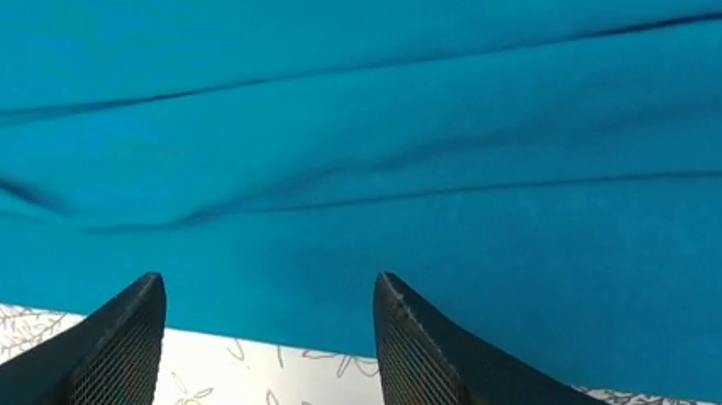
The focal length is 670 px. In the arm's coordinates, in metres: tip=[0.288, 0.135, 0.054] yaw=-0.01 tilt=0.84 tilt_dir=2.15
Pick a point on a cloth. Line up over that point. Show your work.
Cloth: at (263, 48)
Going straight down, the gripper lands at: (353, 244)
Error right in the image ≈ -0.028 m
Error up in the image ≈ 0.054 m
Image right, in the arm's axes = (cos(yaw), sin(yaw)) = (cos(-0.01), sin(-0.01)) = (1.000, -0.010)
Image up, in the arm's axes = (-sin(yaw), cos(yaw)) = (0.010, 1.000)
Move = error right × image right + error up × image up = -0.028 × (1.000, -0.010) + 0.054 × (0.010, 1.000) = (-0.027, 0.054) m
Goal = tip + move = (0.288, 0.135) + (-0.027, 0.054) = (0.261, 0.189) m
Length of the move = √((-0.027)² + 0.054²) = 0.060 m
Lined up to begin with (within 0.02 m)? 0.060 ≥ 0.02, so no
